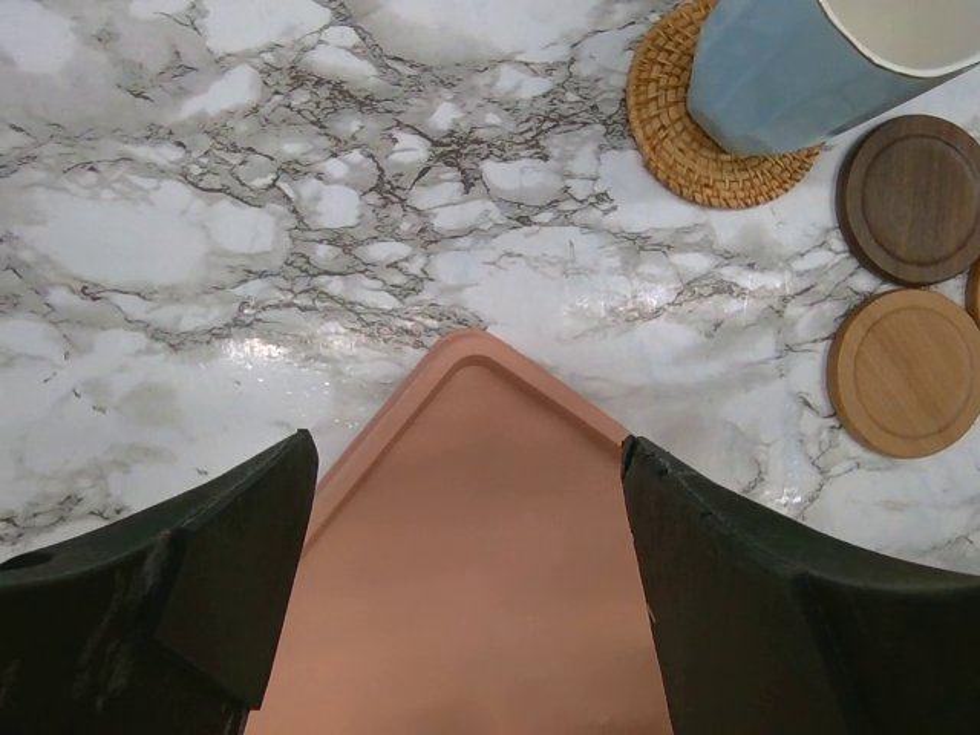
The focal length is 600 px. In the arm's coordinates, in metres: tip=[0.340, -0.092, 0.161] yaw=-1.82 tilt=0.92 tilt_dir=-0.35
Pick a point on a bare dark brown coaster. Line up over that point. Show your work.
Bare dark brown coaster: pixel (910, 176)
Where the gripper would land: (445, 425)
Offset right in the image ≈ 0.245 m
Offset up in the image ≈ 0.127 m
Image right, in the arm's axes = (cos(yaw), sin(yaw)) = (cos(-1.82), sin(-1.82)) = (-0.247, -0.969)
Image up, in the arm's axes = (-sin(yaw), cos(yaw)) = (0.969, -0.247)
Move = offset right · image right + offset up · image up = 0.245 · (-0.247, -0.969) + 0.127 · (0.969, -0.247) = (0.063, -0.269) m
Target = tip + move = (0.340, -0.092) + (0.063, -0.269) = (0.403, -0.361) m
Length of the move = √(0.063² + (-0.269)²) = 0.276 m
Lined up already (within 0.02 m)? 0.276 ≥ 0.02, so no
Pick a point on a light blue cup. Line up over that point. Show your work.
Light blue cup: pixel (790, 72)
Where the gripper would land: (445, 425)
Offset right in the image ≈ 0.121 m
Offset up in the image ≈ 0.129 m
Image right, in the arm's axes = (cos(yaw), sin(yaw)) = (cos(-1.82), sin(-1.82)) = (-0.247, -0.969)
Image up, in the arm's axes = (-sin(yaw), cos(yaw)) = (0.969, -0.247)
Move = offset right · image right + offset up · image up = 0.121 · (-0.247, -0.969) + 0.129 · (0.969, -0.247) = (0.095, -0.149) m
Target = tip + move = (0.340, -0.092) + (0.095, -0.149) = (0.435, -0.241) m
Length of the move = √(0.095² + (-0.149)²) = 0.177 m
Lined up already (within 0.02 m)? 0.177 ≥ 0.02, so no
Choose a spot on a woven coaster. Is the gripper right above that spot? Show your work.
Woven coaster: pixel (712, 176)
Where the gripper would land: (445, 425)
Offset right in the image ≈ 0.135 m
Offset up in the image ≈ 0.123 m
Image right, in the arm's axes = (cos(yaw), sin(yaw)) = (cos(-1.82), sin(-1.82)) = (-0.247, -0.969)
Image up, in the arm's axes = (-sin(yaw), cos(yaw)) = (0.969, -0.247)
Move = offset right · image right + offset up · image up = 0.135 · (-0.247, -0.969) + 0.123 · (0.969, -0.247) = (0.086, -0.161) m
Target = tip + move = (0.340, -0.092) + (0.086, -0.161) = (0.426, -0.253) m
Length of the move = √(0.086² + (-0.161)²) = 0.183 m
Lined up (within 0.02 m)? 0.183 ≥ 0.02, so no
